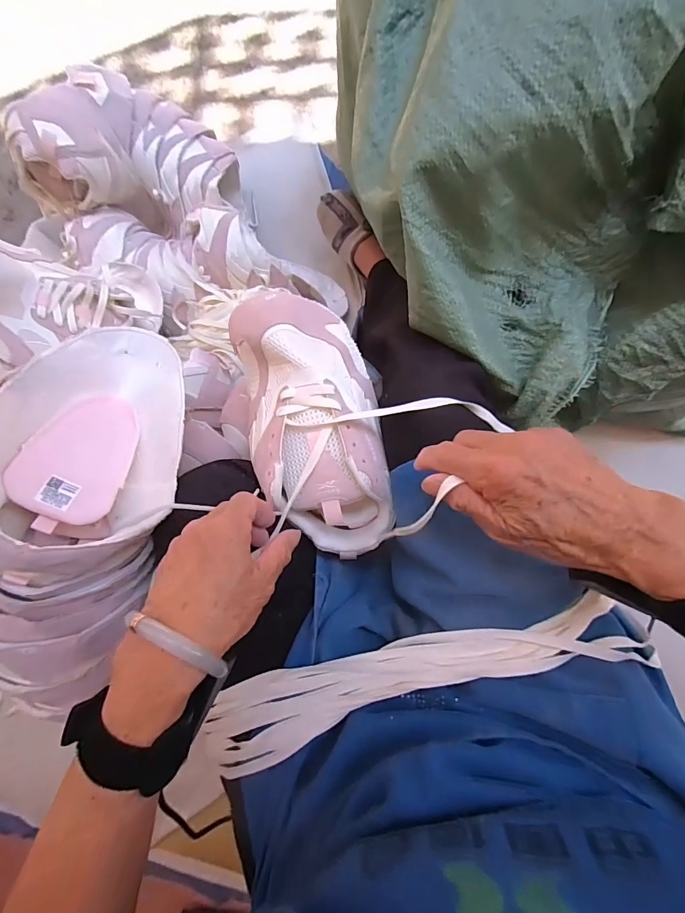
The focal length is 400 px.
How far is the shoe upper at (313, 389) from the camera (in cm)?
36.5
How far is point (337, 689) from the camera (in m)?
0.299
